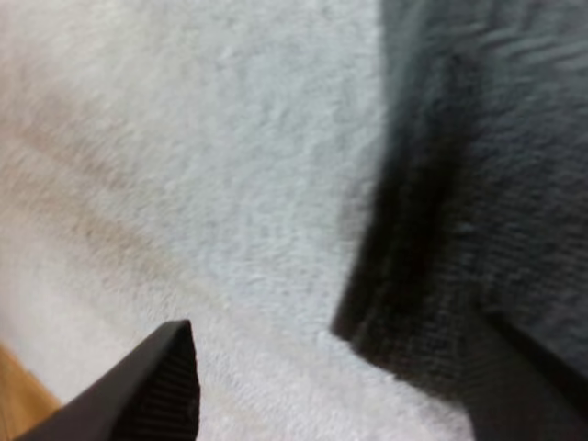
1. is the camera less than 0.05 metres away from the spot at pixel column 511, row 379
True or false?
False.
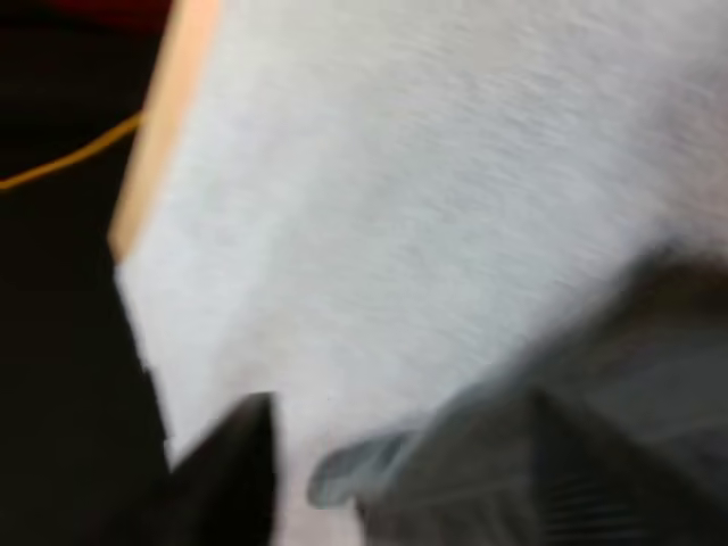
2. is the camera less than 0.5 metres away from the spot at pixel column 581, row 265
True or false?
True.
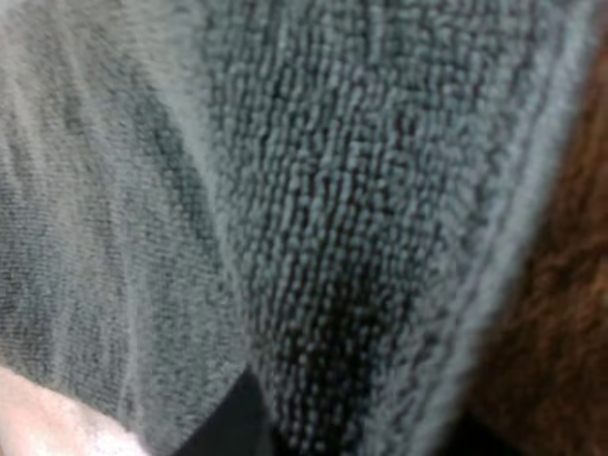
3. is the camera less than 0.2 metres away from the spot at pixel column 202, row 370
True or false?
True.
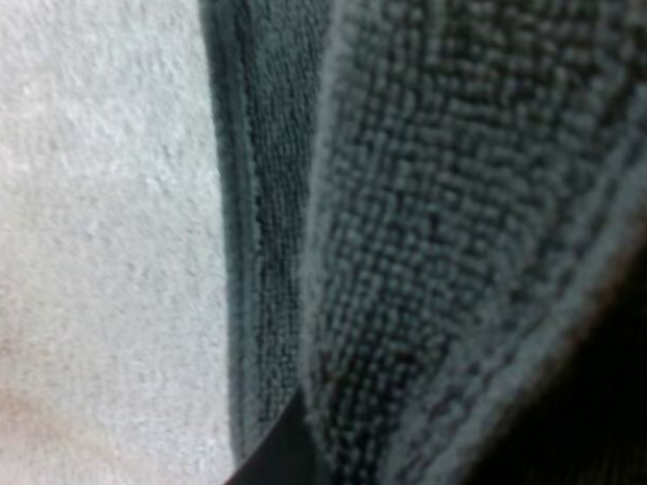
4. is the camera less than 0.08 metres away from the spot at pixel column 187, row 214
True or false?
False.
